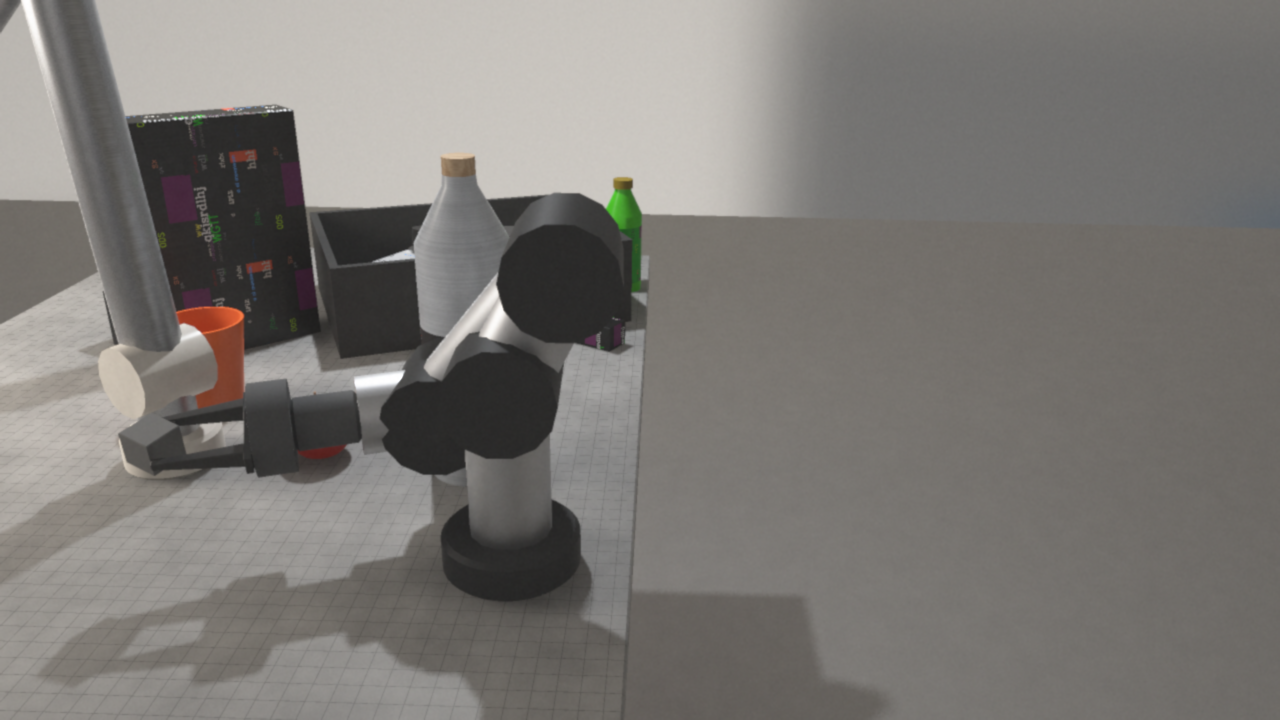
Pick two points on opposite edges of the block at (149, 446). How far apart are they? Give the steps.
Actual size ≈ 4.9 cm
Opposite edges: (126, 461), (179, 427)
Size in pixels = √((179 − 126)² + (461 − 427)²) = 63 px
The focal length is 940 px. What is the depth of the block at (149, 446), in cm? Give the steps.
Distance from the camera = focal length × actual size ÷ size in pixels = 940 × 4.9 ÷ 63 = 73.1 cm
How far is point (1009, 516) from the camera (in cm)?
262.5
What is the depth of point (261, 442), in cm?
73.7
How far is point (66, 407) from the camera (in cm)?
105.5
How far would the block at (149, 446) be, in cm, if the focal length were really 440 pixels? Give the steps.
Distance from the camera = focal length × actual size ÷ size in pixels = 440 × 4.9 ÷ 63 = 34.2 cm
